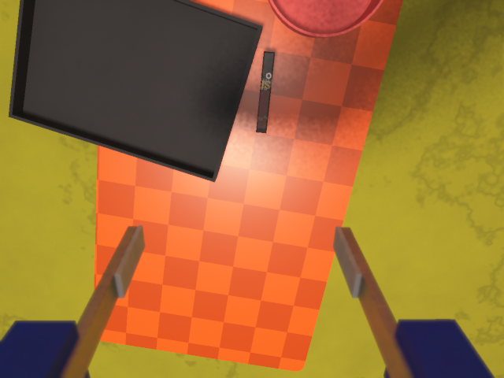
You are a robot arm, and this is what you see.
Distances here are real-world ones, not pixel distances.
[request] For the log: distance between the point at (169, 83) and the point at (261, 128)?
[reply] 76 mm
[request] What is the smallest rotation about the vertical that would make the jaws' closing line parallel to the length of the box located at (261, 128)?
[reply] 86 degrees
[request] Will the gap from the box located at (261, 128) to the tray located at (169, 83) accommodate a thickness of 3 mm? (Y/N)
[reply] Y
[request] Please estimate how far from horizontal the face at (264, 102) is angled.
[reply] 0 degrees
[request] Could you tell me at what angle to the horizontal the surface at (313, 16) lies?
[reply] 0 degrees
